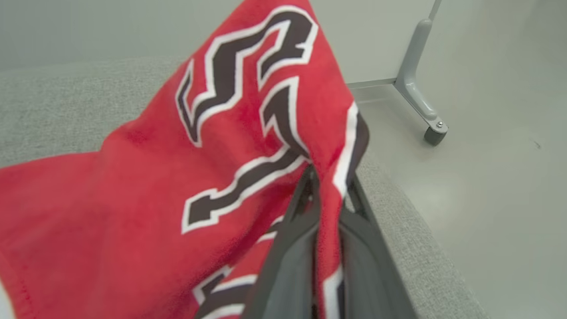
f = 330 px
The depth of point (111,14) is fifty-two centimetres.
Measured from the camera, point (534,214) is seventy-one centimetres away.
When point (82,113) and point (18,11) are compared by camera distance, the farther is point (18,11).
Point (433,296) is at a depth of seventeen centimetres.
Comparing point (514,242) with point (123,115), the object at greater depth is point (514,242).
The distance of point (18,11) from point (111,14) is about twelve centimetres.
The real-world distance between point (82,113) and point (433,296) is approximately twenty-four centimetres.
